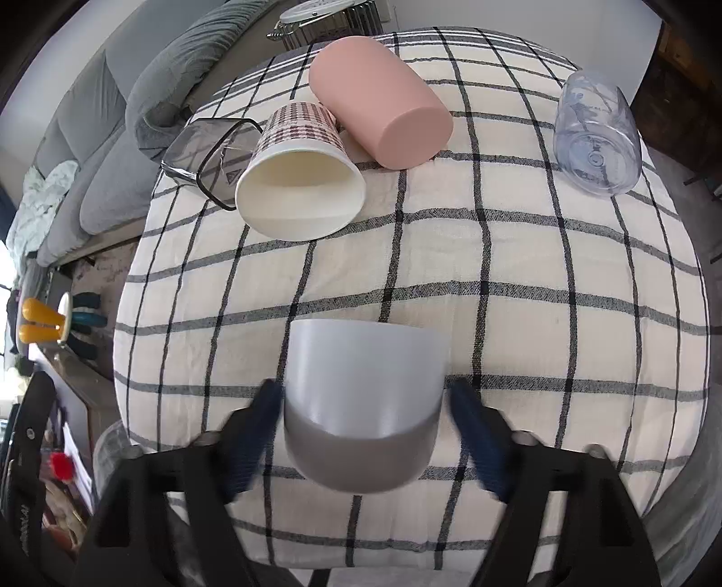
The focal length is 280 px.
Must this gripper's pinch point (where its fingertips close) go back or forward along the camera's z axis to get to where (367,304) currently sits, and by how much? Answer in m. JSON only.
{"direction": "forward", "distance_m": 0.028}

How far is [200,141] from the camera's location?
0.516 ft

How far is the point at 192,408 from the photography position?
0.549 ft

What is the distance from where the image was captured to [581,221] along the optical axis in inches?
5.47

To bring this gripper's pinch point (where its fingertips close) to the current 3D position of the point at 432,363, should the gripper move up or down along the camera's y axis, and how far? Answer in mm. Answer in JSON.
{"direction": "up", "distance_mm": 19}

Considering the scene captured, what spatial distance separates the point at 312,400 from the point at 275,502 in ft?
0.374

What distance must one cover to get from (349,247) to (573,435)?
17.8 cm

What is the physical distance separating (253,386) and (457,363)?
12.2 centimetres

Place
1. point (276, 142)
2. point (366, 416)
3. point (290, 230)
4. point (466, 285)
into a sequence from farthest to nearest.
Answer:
point (290, 230) > point (466, 285) > point (276, 142) > point (366, 416)

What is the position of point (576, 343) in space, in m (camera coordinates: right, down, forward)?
(0.122, 0.019, 0.126)

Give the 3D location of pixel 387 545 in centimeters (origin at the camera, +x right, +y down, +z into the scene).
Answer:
(1.3, 13.8, 12.1)

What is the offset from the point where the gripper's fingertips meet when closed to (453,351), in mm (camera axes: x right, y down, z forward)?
(46, -15, 12)

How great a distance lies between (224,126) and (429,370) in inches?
8.33

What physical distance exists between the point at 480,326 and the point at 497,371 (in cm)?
2.6

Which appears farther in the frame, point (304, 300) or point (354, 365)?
point (304, 300)

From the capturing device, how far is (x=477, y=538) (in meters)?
0.111

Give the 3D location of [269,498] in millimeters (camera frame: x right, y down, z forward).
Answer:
(-61, 120, 141)

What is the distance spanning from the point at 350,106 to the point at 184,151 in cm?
13.8

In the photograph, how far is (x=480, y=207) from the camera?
15.6 cm

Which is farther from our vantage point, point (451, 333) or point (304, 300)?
point (304, 300)

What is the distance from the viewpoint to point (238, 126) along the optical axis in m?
0.150

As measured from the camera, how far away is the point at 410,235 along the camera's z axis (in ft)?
0.529

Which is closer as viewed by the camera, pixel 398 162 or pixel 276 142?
pixel 276 142

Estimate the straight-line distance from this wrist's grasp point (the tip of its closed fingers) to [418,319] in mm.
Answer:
47

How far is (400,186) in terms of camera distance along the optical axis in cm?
17.1

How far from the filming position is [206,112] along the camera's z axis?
0.864ft

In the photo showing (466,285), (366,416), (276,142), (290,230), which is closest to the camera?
(366,416)
